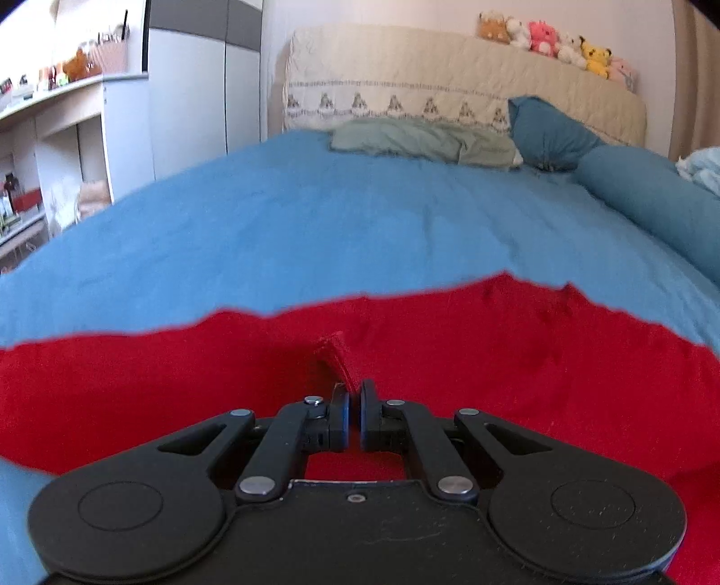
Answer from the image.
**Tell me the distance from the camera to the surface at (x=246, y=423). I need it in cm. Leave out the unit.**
8.8

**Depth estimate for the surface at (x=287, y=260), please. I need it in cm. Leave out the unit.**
32.2

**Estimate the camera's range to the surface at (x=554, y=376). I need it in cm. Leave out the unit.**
19.4

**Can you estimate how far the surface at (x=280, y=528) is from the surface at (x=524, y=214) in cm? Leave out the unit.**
60.4

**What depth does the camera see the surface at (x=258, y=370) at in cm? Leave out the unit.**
19.6

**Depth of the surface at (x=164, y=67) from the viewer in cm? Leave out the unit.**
64.6

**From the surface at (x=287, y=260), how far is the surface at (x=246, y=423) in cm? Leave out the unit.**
25.1

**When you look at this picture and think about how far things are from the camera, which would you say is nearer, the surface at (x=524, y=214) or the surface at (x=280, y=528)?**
surface at (x=280, y=528)

